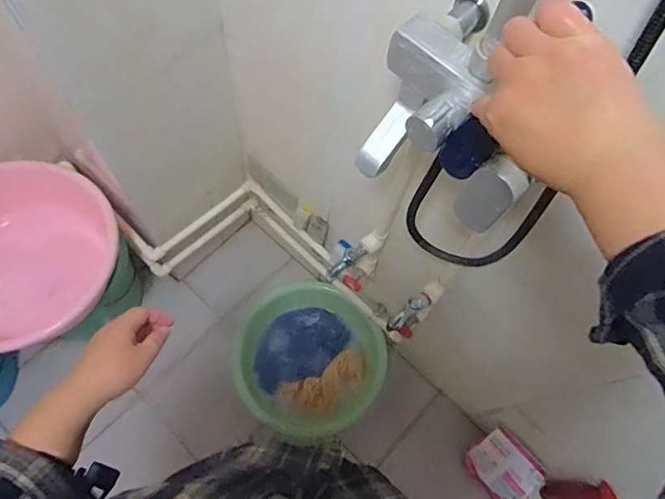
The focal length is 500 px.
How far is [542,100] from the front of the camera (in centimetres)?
30.1

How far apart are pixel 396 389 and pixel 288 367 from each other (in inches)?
14.80

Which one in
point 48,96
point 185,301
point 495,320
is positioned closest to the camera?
point 48,96

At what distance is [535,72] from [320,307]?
1299mm

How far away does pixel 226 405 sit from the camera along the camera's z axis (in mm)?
1509

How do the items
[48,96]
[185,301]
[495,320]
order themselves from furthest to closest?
[185,301] → [495,320] → [48,96]

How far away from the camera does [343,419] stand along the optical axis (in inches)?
57.57

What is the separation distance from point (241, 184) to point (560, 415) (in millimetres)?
1084

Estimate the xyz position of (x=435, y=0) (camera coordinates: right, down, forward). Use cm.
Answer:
(11.2, -27.0, 53.9)

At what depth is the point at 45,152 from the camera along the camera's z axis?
1.323 meters

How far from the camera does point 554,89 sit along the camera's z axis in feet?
0.977

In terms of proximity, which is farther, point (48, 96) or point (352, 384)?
point (352, 384)

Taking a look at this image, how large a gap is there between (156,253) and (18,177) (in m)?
0.377

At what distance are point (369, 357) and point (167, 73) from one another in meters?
0.970

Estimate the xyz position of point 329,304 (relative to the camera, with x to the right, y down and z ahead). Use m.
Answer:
(-0.010, 0.173, 1.554)

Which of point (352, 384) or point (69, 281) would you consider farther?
point (352, 384)

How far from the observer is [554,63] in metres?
0.300

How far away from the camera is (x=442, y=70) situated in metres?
0.467

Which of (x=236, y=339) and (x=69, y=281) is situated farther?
(x=236, y=339)

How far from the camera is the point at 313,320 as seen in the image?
5.110 feet

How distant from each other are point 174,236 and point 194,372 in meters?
0.479

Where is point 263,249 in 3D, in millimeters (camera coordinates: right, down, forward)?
(-228, -1, 1653)

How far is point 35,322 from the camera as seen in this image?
4.071 ft
